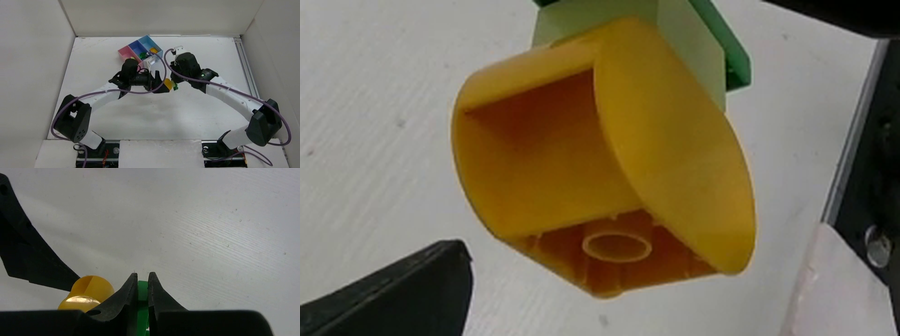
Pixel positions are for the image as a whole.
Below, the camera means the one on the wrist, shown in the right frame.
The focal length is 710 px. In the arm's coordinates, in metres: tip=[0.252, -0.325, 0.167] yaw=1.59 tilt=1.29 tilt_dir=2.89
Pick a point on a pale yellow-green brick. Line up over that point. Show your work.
Pale yellow-green brick: pixel (692, 40)
Where the gripper would land: (673, 257)
Gap right in the picture ~ -0.010 m, after correcting for the viewing angle (in raw pixels, the point is right of the landing spot)
Gap up in the picture ~ 0.040 m
Picture right, in the arm's axes = (cos(yaw), sin(yaw)) = (cos(1.59), sin(1.59)) = (-0.019, 1.000)
Picture up, in the arm's axes = (-sin(yaw), cos(yaw)) = (-1.000, -0.019)
Move = gap right * picture right + gap up * picture up = -0.010 * (-0.019, 1.000) + 0.040 * (-1.000, -0.019) = (-0.040, -0.011) m
Target = tip + move = (0.252, -0.325) + (-0.040, -0.011) = (0.212, -0.336) m
Length of the move = sqrt((-0.040)**2 + (-0.011)**2) = 0.041 m
Lined up to begin with (within 0.02 m)? 0.041 >= 0.02, so no
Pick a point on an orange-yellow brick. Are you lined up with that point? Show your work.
Orange-yellow brick: pixel (609, 170)
Where the gripper would land: (673, 257)
Gap right in the picture ~ -0.034 m
Gap up in the picture ~ 0.007 m
Picture right, in the arm's axes = (cos(yaw), sin(yaw)) = (cos(1.59), sin(1.59)) = (-0.019, 1.000)
Picture up, in the arm's axes = (-sin(yaw), cos(yaw)) = (-1.000, -0.019)
Move = gap right * picture right + gap up * picture up = -0.034 * (-0.019, 1.000) + 0.007 * (-1.000, -0.019) = (-0.006, -0.034) m
Target = tip + move = (0.252, -0.325) + (-0.006, -0.034) = (0.246, -0.359) m
Length of the move = sqrt((-0.006)**2 + (-0.034)**2) = 0.035 m
Lined up (within 0.02 m)? 0.035 >= 0.02, so no
